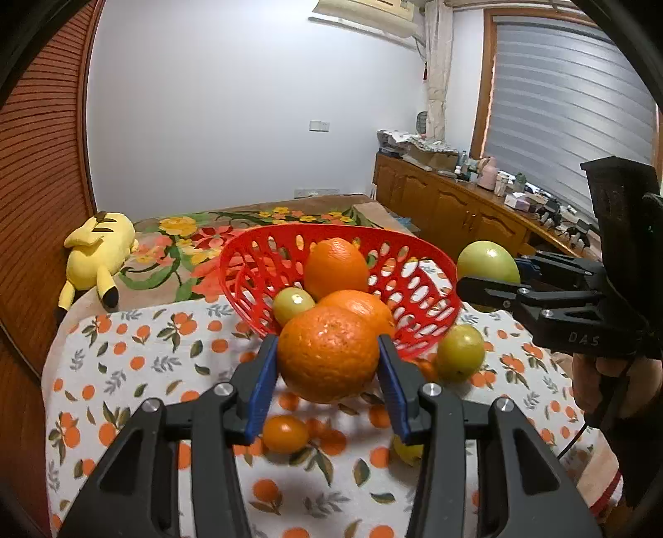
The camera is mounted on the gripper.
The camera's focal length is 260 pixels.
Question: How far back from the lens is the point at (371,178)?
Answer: It's roughly 235.4 centimeters from the lens.

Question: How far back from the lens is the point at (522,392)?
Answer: It's roughly 23.7 centimeters from the lens.

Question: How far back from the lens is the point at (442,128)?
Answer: It's roughly 178.1 centimeters from the lens.

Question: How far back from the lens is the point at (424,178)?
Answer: It's roughly 171.5 centimeters from the lens.

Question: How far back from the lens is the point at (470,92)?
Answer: It's roughly 145.2 centimeters from the lens.

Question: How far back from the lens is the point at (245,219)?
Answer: It's roughly 120.0 centimeters from the lens.

